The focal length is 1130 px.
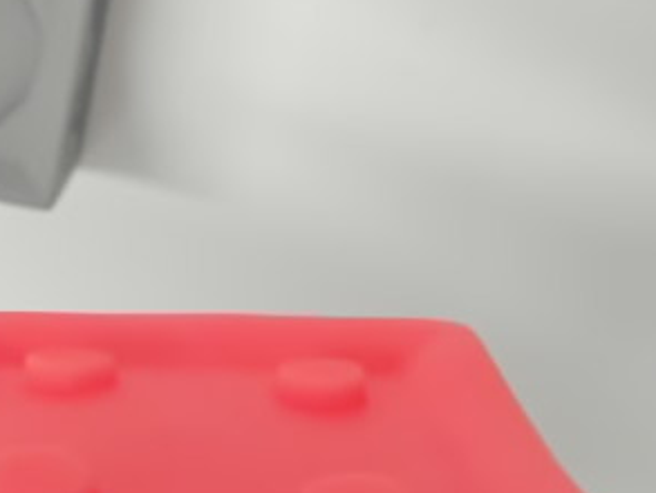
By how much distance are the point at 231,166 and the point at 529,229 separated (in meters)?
0.072

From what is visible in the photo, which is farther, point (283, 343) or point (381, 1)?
point (381, 1)

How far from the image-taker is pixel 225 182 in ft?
0.874

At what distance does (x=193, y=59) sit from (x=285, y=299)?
60 mm

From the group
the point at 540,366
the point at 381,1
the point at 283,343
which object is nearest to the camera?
the point at 283,343

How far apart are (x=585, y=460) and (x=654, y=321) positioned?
1.51 inches

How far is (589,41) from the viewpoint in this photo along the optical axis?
26.9 centimetres

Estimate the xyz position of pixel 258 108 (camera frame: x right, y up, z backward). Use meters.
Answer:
(-0.016, 0.032, -0.264)

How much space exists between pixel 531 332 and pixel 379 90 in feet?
0.229

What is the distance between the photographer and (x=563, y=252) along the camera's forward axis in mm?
278

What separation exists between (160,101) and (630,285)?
12.0 centimetres

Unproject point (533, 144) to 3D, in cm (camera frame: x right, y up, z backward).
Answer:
(4.7, 2.3, -27.2)

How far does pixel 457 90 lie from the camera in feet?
0.879

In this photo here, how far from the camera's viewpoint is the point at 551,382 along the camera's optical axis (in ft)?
0.934

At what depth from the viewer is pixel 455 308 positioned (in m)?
0.278

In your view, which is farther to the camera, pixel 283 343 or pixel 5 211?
pixel 5 211

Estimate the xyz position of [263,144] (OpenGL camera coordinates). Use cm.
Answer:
(-1.5, 2.4, -26.6)

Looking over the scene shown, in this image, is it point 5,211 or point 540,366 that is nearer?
point 5,211

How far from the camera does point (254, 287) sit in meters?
0.272

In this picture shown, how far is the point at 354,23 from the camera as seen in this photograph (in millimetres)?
262

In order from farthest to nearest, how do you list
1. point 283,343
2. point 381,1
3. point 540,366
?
point 540,366 > point 381,1 > point 283,343

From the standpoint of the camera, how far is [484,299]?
279 mm

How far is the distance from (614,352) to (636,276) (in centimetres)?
1.9
